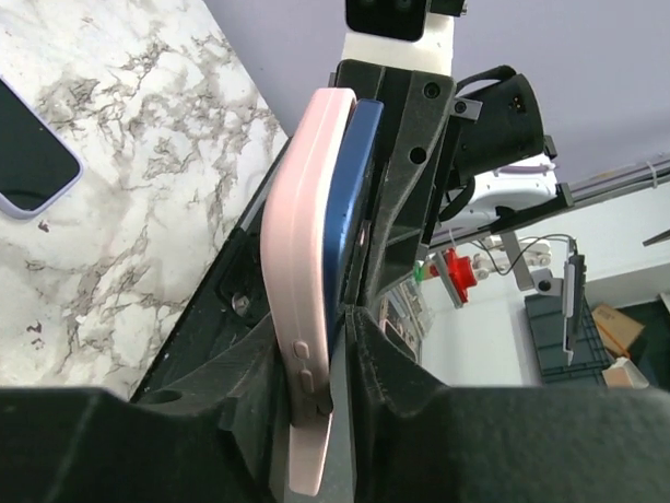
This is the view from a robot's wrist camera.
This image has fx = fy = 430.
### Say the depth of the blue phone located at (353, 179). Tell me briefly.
Approximately 3.8 inches.

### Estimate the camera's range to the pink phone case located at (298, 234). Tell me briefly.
3.3 inches.

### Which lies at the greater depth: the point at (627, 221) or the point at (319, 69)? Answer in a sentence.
That's the point at (627, 221).

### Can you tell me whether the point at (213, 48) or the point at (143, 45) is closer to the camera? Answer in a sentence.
The point at (143, 45) is the nearer one.

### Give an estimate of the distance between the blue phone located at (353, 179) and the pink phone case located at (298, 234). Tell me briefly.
Just about 0.8 inches.

